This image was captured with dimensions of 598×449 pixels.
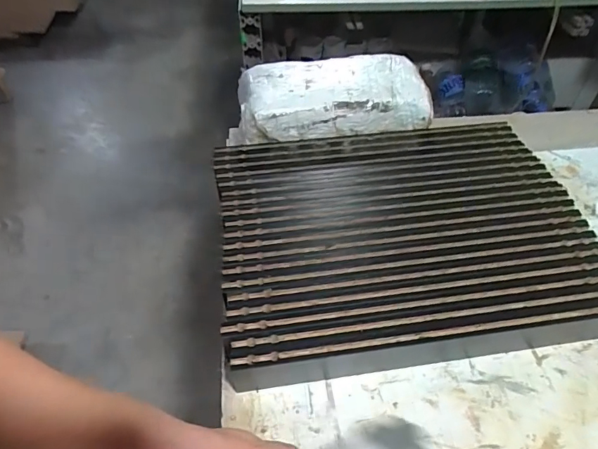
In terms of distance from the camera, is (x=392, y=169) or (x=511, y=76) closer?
(x=392, y=169)

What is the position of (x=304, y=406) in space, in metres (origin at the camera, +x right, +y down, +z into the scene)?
(0.005, 0.164, 0.391)

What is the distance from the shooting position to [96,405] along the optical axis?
11.16 inches

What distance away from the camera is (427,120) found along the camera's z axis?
571mm

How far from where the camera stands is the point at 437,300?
40.8cm

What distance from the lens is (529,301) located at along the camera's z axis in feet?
1.343

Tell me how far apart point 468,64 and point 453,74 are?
106 millimetres

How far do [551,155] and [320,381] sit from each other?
48.2 centimetres

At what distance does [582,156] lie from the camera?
623mm

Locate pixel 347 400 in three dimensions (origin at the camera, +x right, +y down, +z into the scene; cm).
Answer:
(4.4, 16.0, 39.5)

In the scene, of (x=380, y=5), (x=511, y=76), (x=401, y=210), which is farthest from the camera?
(x=511, y=76)

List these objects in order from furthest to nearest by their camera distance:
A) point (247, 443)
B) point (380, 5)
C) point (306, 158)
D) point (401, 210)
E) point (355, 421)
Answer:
point (380, 5), point (306, 158), point (401, 210), point (355, 421), point (247, 443)

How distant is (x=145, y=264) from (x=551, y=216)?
145.5 cm

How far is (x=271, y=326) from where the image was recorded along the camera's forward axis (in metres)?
0.388

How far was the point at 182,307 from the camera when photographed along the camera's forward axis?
60.10 inches

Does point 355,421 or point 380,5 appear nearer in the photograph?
point 355,421

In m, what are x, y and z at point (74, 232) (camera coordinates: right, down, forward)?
(-0.963, 0.035, 1.865)

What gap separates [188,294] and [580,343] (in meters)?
1.307

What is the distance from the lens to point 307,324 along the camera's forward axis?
1.280 ft

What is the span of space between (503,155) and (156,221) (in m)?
1.486

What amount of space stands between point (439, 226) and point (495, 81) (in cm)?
109.9

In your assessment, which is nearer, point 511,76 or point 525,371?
point 525,371

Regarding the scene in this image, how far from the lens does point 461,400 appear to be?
1.303 ft
